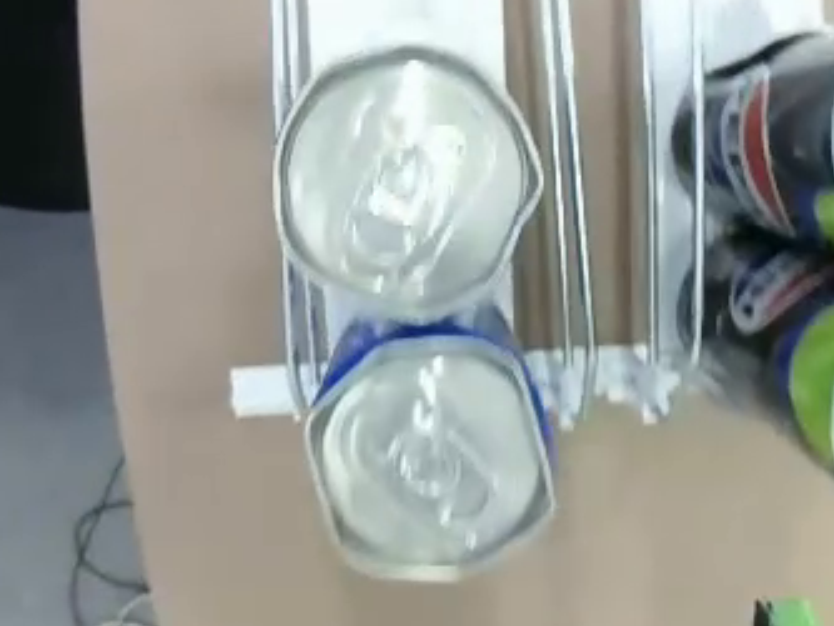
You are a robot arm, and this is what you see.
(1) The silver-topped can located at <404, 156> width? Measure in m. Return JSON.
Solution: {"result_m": 0.049}
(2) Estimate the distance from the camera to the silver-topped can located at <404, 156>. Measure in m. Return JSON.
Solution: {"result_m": 0.164}
